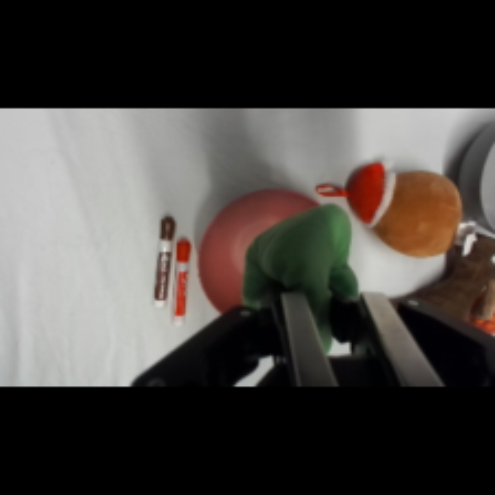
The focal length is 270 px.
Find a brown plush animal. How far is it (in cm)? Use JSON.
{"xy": [416, 213], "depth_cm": 30.1}
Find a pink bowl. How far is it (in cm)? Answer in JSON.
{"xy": [224, 246], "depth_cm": 35.1}
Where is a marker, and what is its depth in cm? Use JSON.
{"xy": [182, 246], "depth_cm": 35.0}
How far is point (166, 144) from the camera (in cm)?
32.5
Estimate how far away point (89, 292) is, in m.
0.366
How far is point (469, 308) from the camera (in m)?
0.369
